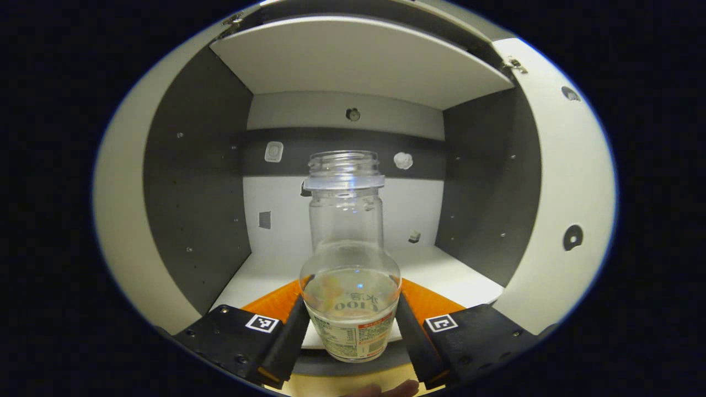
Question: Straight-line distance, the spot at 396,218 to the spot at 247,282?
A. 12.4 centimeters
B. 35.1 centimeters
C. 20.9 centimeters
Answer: B

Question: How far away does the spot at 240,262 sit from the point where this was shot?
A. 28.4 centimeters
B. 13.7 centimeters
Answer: A

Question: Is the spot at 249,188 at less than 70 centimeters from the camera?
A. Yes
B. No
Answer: A

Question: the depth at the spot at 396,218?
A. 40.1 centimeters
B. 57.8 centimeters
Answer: A

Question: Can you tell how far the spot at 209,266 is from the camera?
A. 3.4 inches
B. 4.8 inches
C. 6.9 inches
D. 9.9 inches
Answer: C

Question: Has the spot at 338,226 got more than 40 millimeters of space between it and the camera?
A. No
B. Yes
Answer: B

